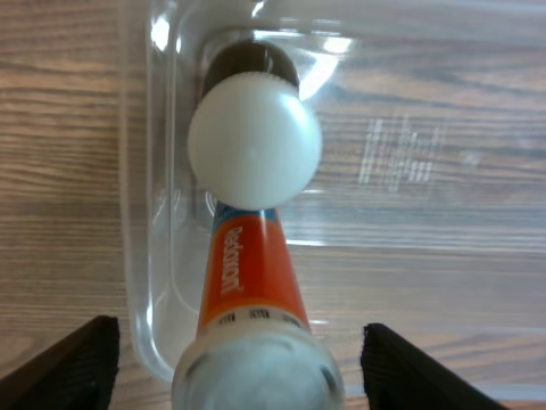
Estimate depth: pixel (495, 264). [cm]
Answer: About 23.8 centimetres
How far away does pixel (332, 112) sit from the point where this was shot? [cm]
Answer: About 19.4 centimetres
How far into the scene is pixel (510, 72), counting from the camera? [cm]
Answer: About 19.9 centimetres
